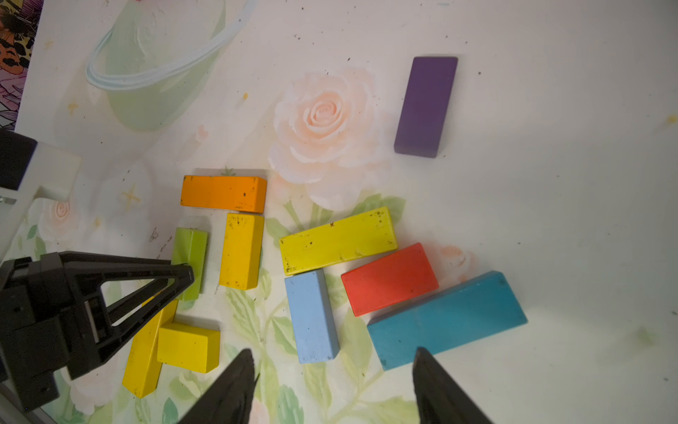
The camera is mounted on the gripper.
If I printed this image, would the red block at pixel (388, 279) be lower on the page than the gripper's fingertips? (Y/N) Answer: N
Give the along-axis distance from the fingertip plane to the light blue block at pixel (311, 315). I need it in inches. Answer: 2.6 in
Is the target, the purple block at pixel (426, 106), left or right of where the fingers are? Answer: right
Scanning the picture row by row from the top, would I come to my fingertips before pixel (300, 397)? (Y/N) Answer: Y
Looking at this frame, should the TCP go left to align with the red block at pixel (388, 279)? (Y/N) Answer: N
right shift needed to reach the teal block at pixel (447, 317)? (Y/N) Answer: Y
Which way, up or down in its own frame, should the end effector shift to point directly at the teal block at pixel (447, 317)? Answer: down
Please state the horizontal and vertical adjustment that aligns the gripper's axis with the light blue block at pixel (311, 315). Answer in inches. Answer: left 0.7 in and down 2.0 in
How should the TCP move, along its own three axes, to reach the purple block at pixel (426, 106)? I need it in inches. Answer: right 2.4 in, up 3.1 in and forward 4.5 in
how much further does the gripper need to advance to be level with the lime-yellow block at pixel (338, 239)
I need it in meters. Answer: 0.088 m
